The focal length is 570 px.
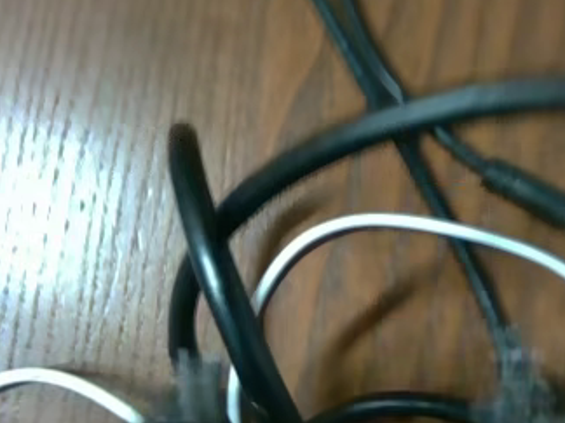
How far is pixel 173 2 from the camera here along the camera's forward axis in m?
0.15

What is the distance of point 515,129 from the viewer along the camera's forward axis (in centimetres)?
14.1

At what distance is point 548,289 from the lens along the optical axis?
135mm

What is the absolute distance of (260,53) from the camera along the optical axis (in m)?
0.15

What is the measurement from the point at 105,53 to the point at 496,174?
0.341 feet

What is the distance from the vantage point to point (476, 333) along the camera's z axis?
0.443 ft

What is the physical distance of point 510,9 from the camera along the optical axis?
146mm

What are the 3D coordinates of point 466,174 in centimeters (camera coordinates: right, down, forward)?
(4.7, -0.9, 14.1)

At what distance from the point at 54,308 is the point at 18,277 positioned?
0.039 ft

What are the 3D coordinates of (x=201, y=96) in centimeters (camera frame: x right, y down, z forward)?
(-2.0, -2.9, 14.7)

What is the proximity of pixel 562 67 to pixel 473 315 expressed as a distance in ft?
0.23

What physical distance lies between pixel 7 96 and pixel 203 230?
83 millimetres

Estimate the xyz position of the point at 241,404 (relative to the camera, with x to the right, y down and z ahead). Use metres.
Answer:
(-0.009, 0.043, 0.129)

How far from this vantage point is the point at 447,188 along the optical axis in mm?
141

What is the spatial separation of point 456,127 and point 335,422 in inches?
3.11

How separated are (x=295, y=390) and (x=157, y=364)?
3.3cm

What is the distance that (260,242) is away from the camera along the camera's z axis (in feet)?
0.47

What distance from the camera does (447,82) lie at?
144 mm
